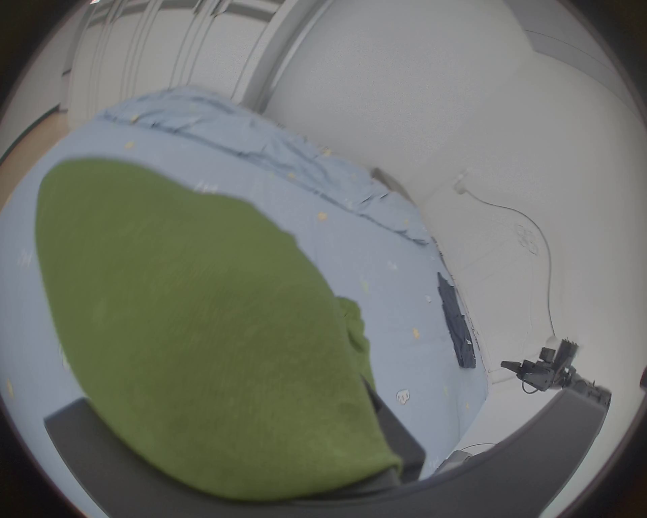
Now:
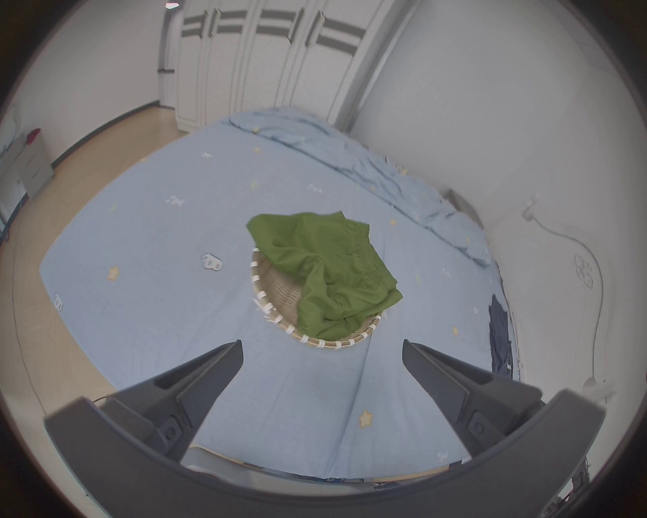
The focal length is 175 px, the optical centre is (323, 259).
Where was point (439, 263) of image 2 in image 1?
[383, 256]
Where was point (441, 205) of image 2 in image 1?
[374, 187]
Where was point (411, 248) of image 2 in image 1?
[349, 246]
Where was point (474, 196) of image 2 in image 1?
[401, 172]
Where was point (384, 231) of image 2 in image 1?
[313, 233]
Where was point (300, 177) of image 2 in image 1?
[184, 175]
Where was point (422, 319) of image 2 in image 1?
[381, 339]
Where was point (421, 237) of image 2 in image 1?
[358, 229]
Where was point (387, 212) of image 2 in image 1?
[313, 205]
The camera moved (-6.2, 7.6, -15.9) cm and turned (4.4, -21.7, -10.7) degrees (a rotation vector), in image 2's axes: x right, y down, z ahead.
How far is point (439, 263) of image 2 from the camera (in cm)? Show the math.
Match in image 1: (383, 256)
Lens distortion: too large to triangulate
Estimated depth ≈ 63.8 cm
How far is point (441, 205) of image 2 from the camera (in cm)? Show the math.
Match in image 1: (374, 187)
Lens distortion: too large to triangulate
Estimated depth ≈ 81.9 cm
